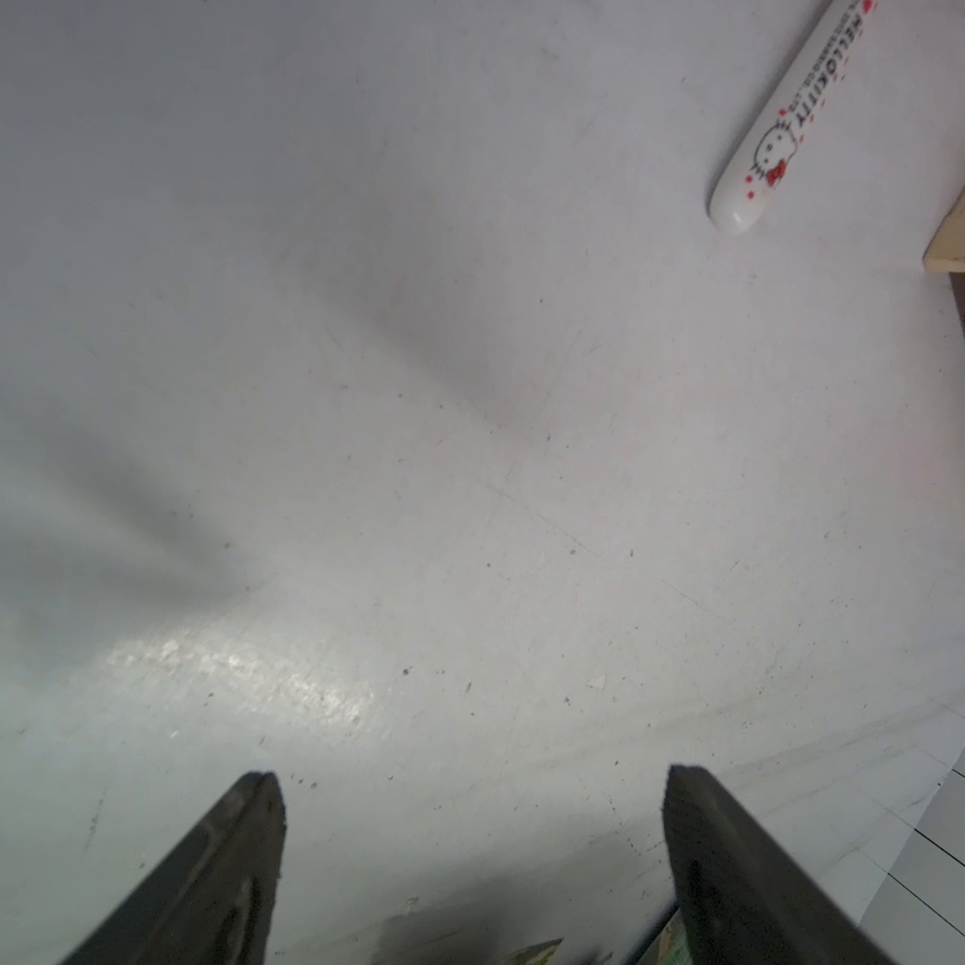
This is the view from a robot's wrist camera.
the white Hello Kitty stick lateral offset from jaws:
Right by 3.4 in
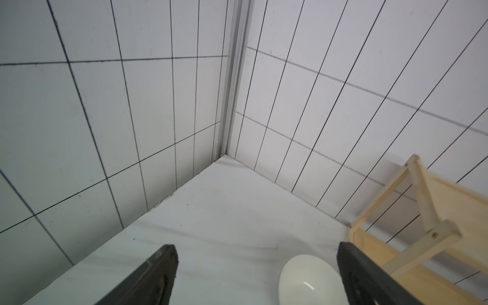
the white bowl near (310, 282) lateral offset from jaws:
Right by 3.9 in
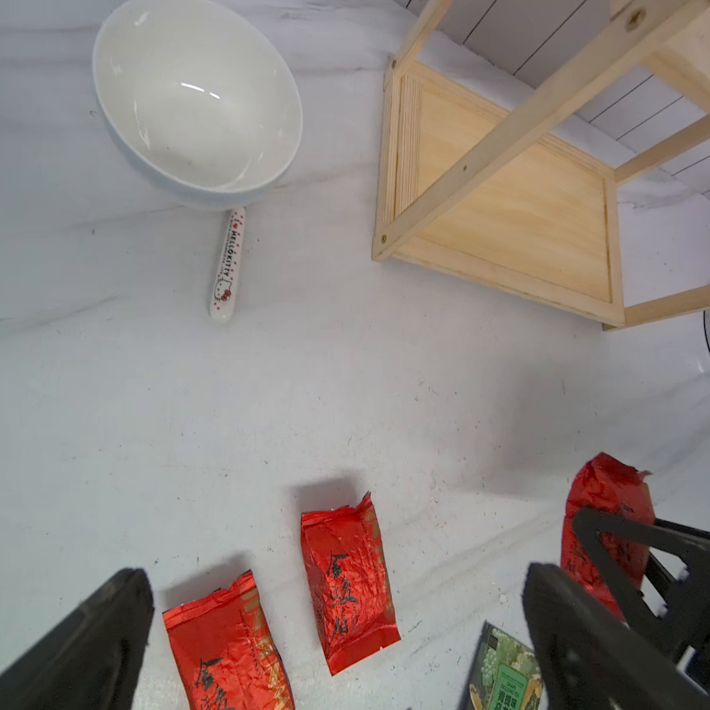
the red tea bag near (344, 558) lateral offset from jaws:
Right by 0.5 in
